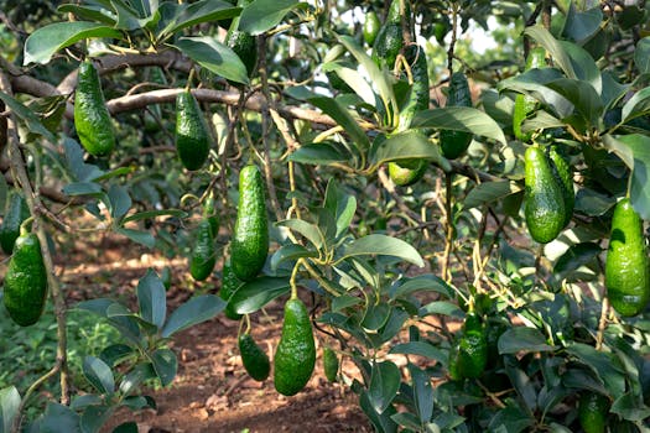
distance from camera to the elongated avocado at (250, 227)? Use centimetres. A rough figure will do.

109

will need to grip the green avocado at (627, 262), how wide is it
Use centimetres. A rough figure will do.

5

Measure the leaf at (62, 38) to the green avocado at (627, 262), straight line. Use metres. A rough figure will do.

0.73

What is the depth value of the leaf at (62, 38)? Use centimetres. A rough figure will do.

104

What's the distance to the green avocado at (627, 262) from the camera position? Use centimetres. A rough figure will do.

110

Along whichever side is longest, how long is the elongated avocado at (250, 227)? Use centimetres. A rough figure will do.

14

